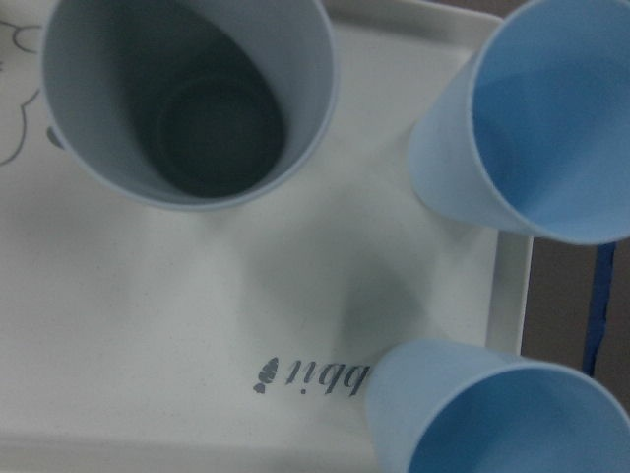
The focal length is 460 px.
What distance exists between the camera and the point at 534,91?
188 millimetres

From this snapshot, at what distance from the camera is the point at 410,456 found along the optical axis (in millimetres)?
132

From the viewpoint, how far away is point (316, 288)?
8.14 inches

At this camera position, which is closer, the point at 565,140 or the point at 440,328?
the point at 565,140

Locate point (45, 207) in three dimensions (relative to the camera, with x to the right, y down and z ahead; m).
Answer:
(-0.113, -0.013, 0.192)

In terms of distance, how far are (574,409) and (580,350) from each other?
86 millimetres

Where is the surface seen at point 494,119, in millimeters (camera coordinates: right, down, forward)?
(83, -56, 213)

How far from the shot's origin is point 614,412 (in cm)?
13.7

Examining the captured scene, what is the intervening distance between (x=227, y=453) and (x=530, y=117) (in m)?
0.20

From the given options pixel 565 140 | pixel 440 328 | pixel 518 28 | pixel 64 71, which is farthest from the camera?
pixel 440 328

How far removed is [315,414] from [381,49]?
168mm

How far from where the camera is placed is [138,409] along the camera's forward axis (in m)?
0.20

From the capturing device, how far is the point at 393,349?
21.0cm

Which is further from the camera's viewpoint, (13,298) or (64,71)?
(13,298)

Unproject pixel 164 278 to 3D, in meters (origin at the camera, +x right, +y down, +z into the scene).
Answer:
(-0.065, 0.017, 0.198)

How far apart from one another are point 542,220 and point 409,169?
0.06 metres

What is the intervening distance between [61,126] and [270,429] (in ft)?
0.49

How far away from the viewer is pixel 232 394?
0.662 ft

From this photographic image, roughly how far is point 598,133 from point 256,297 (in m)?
0.15

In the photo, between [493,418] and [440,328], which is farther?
[440,328]

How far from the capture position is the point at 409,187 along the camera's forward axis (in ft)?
0.70

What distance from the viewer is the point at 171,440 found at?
19.8cm

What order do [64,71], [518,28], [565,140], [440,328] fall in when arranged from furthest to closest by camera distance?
[440,328] → [565,140] → [518,28] → [64,71]
